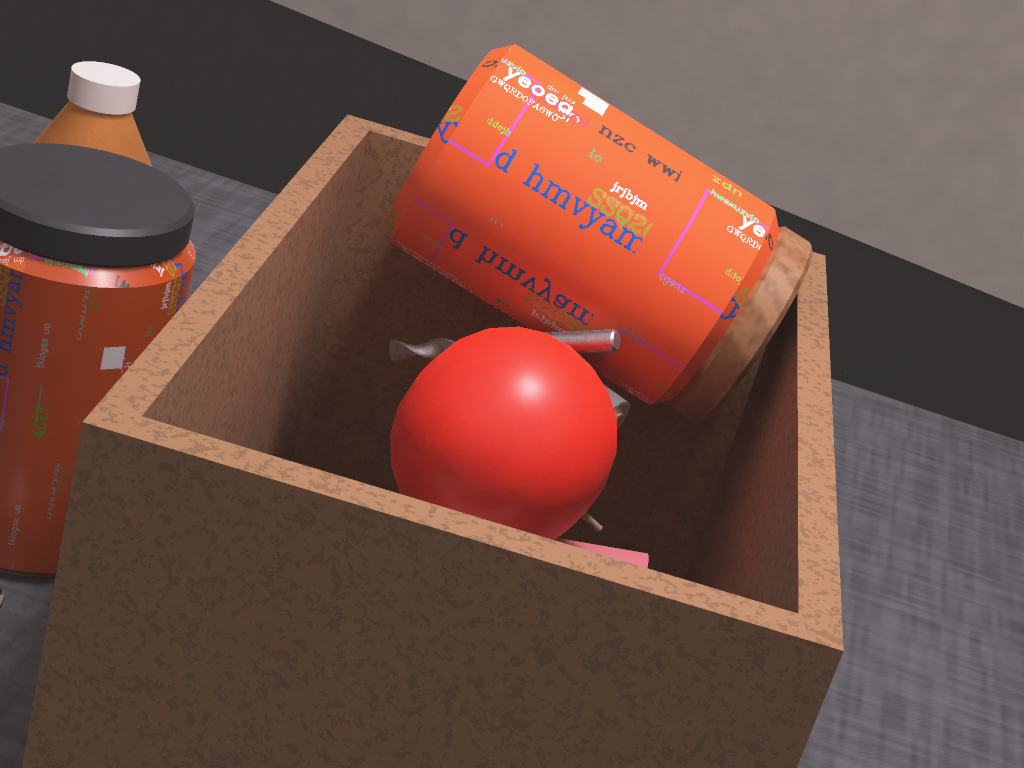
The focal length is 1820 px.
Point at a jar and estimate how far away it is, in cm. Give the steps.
Pixel: (599, 233)
Endpoints: (435, 132), (768, 341)
Span in the image = sqrt((768 - 435)^2 + (341 - 132)^2) = 393 px
Real span ≈ 13.8 cm
Depth = focal length * real span / span in the image = 1820 * 13.8 / 393 = 63.9 cm
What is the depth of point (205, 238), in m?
1.020
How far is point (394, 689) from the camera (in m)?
0.479
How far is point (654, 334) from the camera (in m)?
0.642
